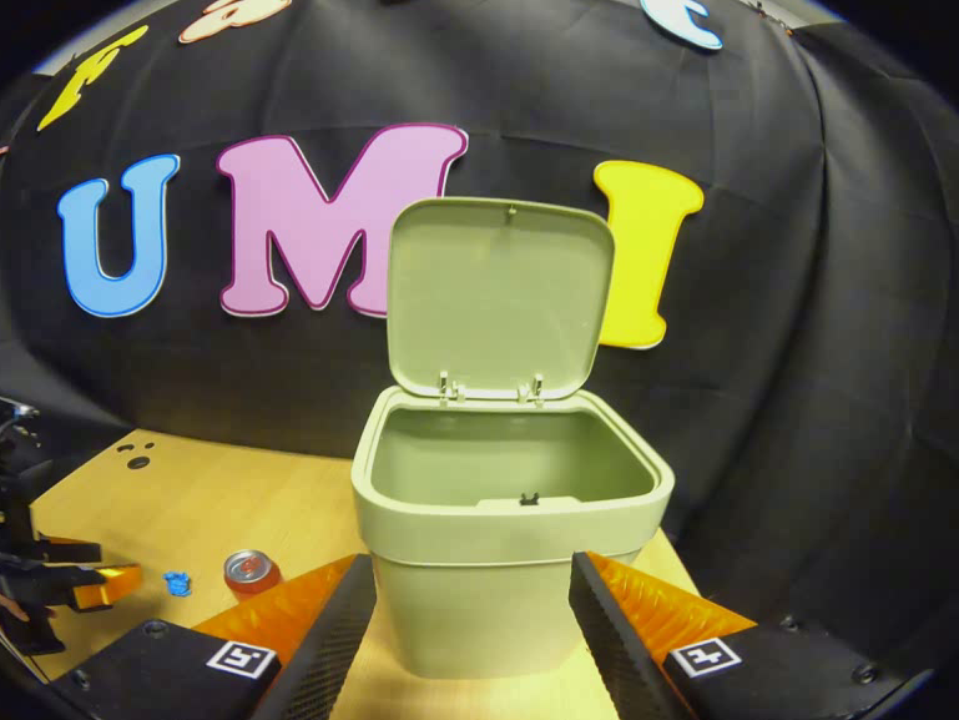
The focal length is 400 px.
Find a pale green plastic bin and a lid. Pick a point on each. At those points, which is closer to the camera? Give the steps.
Pale green plastic bin: pixel (489, 431), depth: about 38.9 cm
Lid: pixel (500, 265), depth: about 30.6 cm
Compare the depths: 30.6 < 38.9
Closer: lid
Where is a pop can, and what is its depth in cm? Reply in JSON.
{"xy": [251, 568], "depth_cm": 31.4}
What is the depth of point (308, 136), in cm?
38.6
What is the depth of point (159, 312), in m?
0.50
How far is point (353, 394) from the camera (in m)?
0.61
